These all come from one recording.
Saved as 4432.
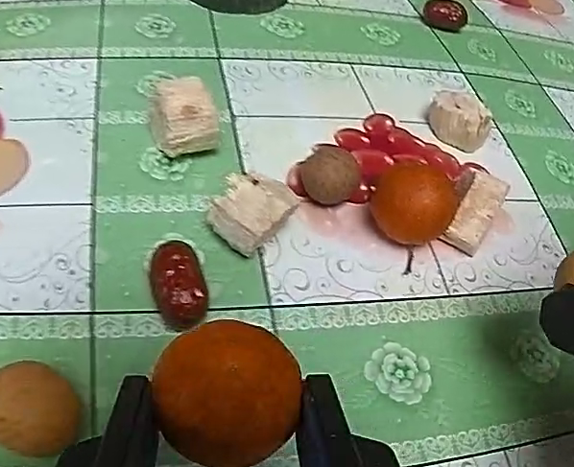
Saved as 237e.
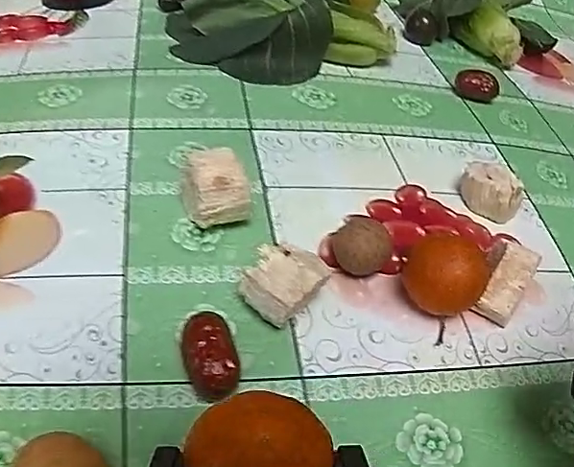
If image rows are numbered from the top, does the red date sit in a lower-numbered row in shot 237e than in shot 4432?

No.

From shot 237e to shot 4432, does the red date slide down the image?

No.

